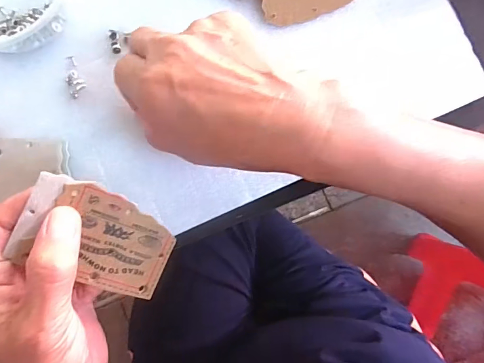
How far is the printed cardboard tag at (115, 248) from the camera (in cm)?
21.6
